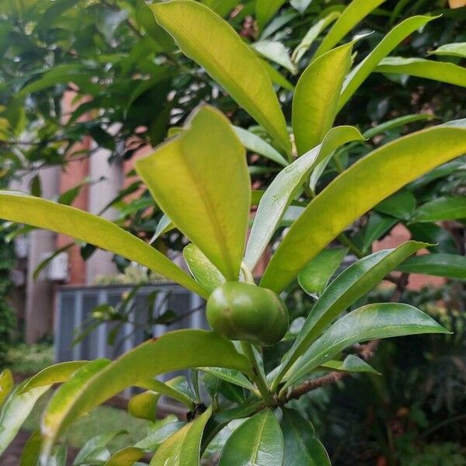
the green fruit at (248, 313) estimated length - 1.3 inches.
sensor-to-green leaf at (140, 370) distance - 11.4 inches.
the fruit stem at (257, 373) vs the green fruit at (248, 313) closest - The green fruit.
